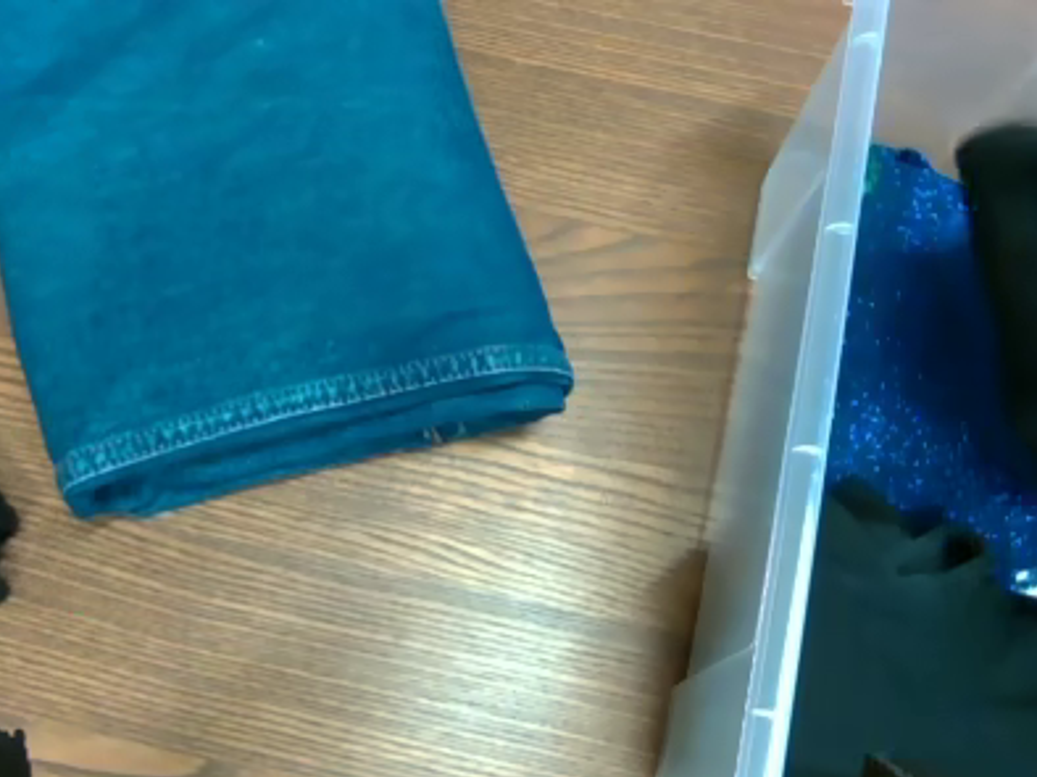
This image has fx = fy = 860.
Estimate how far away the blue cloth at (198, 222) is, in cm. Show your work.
True span ≈ 21.1 cm
Edges: (2, 270), (486, 153)
Apparent span = √((486 - 2)² + (270 - 153)²) = 498 px
Depth = focal length × true span / apparent span = 860 × 21.1 / 498 = 36.4 cm
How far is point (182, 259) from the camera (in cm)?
34.8
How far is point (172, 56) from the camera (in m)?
0.372
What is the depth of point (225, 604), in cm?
36.7
